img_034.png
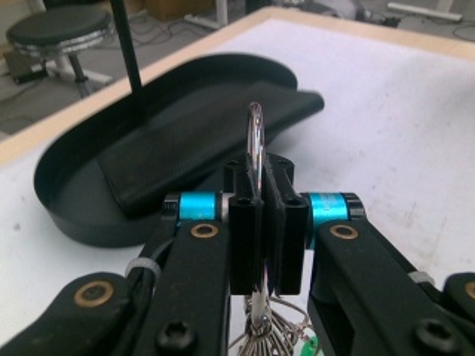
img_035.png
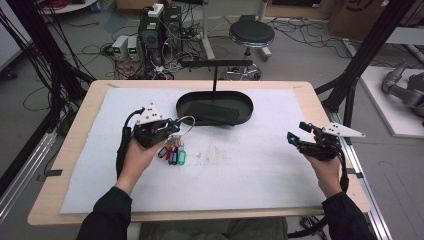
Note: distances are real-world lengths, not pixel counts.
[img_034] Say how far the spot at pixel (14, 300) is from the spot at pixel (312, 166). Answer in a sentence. The 3D distance between the spot at pixel (14, 300) and the spot at pixel (312, 166) comes to 25.5cm.
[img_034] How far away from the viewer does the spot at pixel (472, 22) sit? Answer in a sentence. Relative to the camera, the spot at pixel (472, 22) sits at a depth of 214.8cm.
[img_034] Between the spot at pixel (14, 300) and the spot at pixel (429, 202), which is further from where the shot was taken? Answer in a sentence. Between the spot at pixel (14, 300) and the spot at pixel (429, 202), the one that lies farther from the camera is the spot at pixel (429, 202).
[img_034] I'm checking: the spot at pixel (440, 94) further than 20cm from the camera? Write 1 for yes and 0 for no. 1
